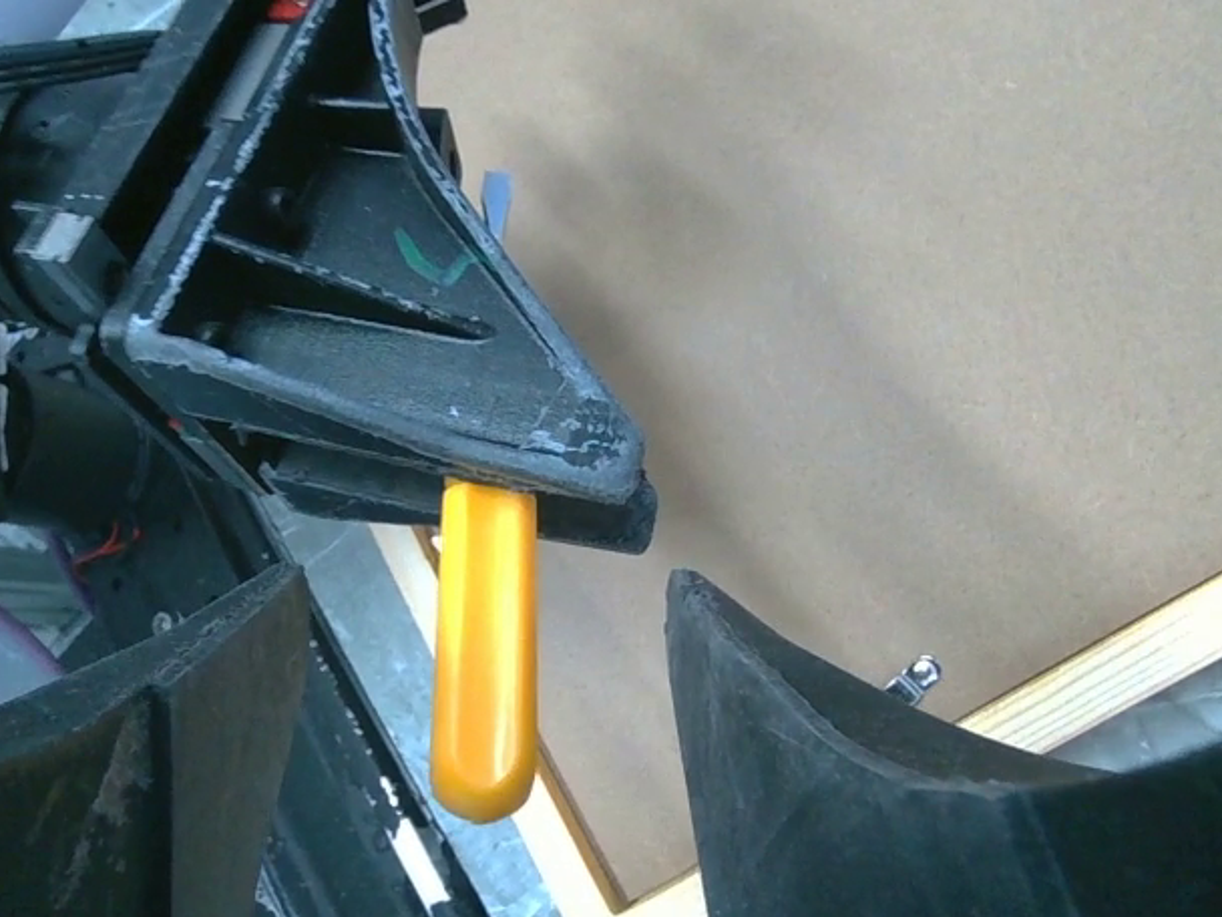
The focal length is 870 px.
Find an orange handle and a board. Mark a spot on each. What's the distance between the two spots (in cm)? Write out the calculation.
Orange handle: pixel (485, 666), depth ≈ 12.5 cm
Board: pixel (897, 302), depth ≈ 25.4 cm
Gap across the image ≈ 14.0 cm
Depth gap = 25.4 − 12.5 = 12.9 cm
Straight-line distance = √(gap across the image² + depth gap²) = √(14.0² + 12.9²) = 19.0 cm
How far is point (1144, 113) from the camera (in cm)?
23.5
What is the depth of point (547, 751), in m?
0.277
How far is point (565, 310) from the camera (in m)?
0.301
